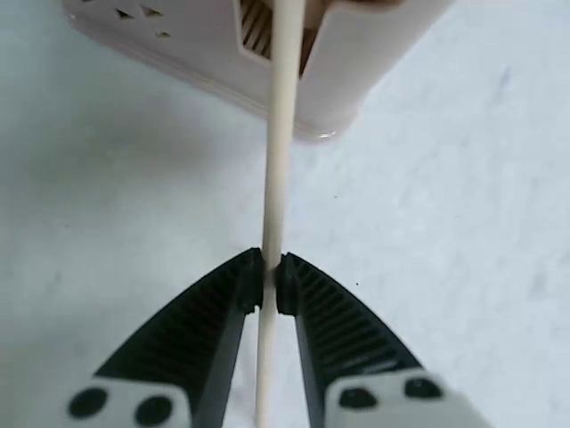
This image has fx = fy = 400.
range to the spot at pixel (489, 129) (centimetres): 21
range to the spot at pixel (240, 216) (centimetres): 19
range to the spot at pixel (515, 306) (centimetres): 21
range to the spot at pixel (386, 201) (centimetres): 20
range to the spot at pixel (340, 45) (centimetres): 10
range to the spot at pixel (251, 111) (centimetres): 20
